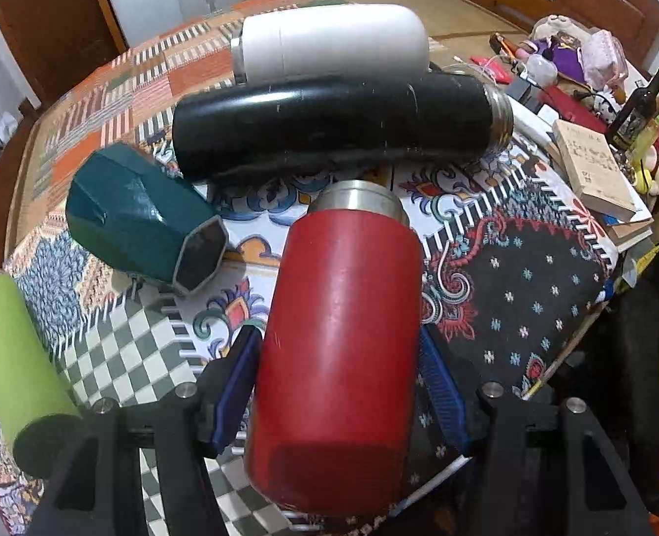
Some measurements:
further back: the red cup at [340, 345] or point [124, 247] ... point [124, 247]
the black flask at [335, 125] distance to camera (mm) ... 146
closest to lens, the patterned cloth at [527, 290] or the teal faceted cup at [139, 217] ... teal faceted cup
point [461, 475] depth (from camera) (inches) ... 4.5
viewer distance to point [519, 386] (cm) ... 12.8
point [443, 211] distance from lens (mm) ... 177
